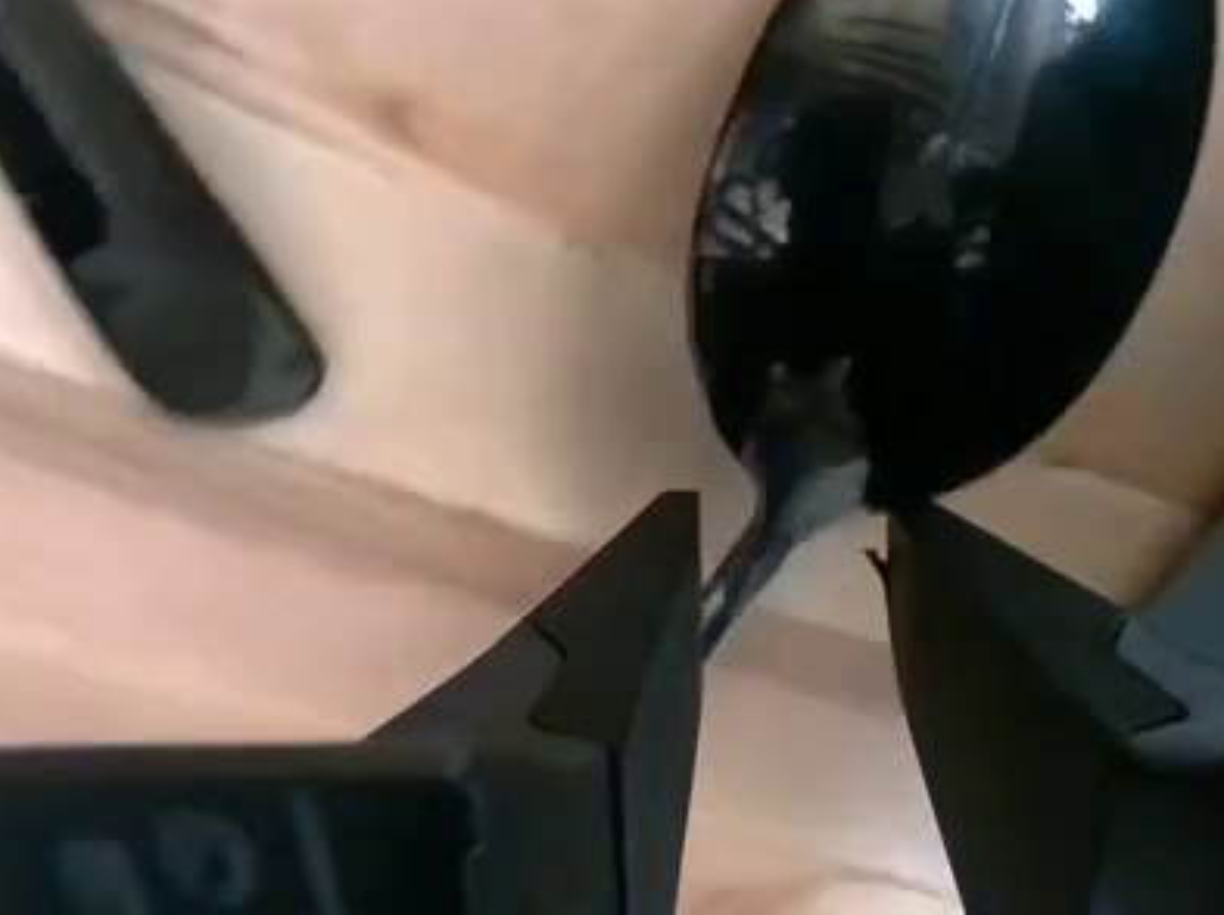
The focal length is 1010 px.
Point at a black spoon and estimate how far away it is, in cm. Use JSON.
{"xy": [1004, 48], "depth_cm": 8.8}
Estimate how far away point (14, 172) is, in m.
0.090
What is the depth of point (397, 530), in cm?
12.0
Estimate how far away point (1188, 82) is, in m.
0.092
